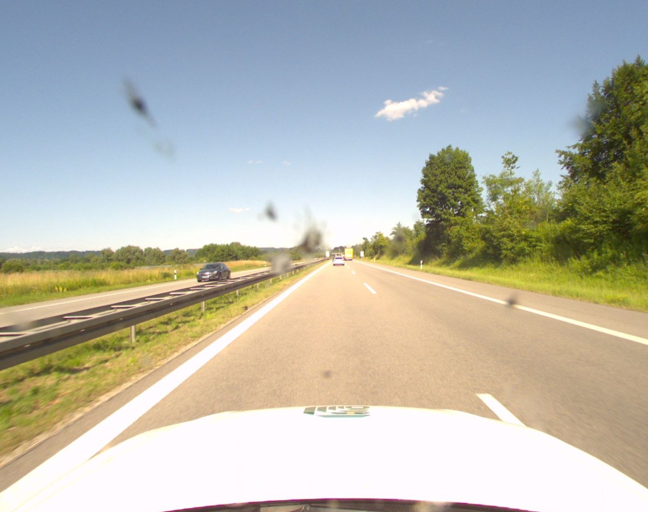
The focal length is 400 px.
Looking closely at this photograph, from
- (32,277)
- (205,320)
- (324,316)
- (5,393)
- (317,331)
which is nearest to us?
(5,393)

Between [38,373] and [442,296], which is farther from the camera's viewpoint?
[442,296]

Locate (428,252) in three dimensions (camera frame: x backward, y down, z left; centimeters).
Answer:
(-5520, -44, -1436)

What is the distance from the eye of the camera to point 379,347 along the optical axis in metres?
6.72

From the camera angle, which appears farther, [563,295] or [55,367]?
[563,295]

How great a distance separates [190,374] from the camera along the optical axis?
524cm

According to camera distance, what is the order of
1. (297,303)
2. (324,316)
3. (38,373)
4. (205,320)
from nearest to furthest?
(38,373) → (205,320) → (324,316) → (297,303)

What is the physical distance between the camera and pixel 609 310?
10.2 m

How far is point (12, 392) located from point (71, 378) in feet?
1.89

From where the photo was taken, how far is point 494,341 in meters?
6.88

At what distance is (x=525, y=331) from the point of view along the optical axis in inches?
301

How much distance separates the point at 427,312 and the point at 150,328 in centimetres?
663

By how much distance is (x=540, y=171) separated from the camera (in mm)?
34548

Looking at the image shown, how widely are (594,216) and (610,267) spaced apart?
3.20m

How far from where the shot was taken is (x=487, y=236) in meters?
29.9

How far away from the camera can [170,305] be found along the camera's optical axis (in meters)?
8.45

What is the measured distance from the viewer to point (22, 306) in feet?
60.4

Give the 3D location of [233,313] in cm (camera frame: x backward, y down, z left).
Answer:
(-1063, 150, 237)

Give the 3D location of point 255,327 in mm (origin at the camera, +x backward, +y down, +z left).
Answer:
(-8559, 1495, 1434)

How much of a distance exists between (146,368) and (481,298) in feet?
36.9

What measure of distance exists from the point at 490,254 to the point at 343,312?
25219 mm

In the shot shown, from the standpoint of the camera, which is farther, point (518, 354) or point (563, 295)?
point (563, 295)

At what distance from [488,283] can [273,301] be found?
1219 cm
